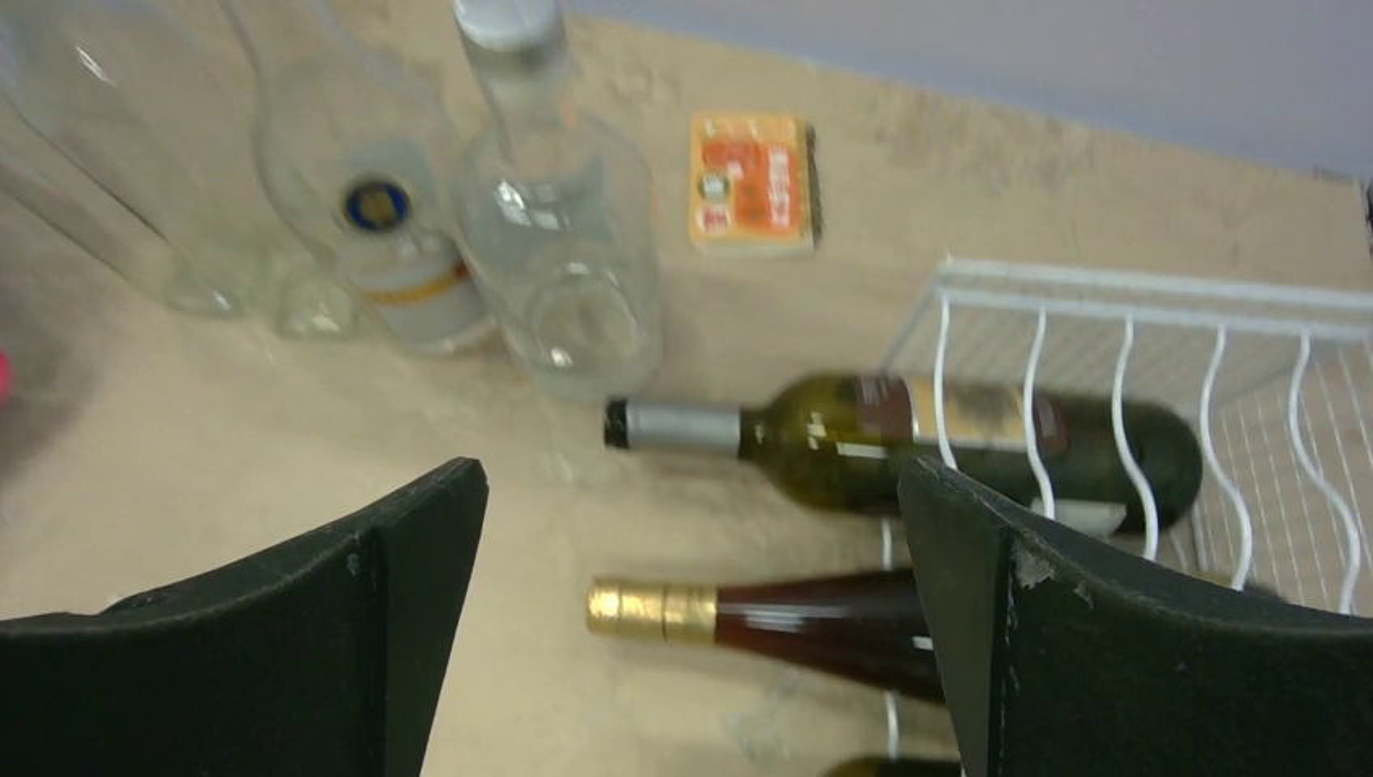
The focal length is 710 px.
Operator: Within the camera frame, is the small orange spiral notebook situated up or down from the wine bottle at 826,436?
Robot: up
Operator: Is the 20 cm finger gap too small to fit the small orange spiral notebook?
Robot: Nope.
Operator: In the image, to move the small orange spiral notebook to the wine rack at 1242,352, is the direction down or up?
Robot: down
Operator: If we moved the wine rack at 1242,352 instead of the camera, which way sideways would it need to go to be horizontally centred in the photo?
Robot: left
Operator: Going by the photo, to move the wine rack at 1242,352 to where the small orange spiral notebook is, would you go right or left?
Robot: left
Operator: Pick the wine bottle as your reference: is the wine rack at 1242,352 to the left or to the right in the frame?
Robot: right
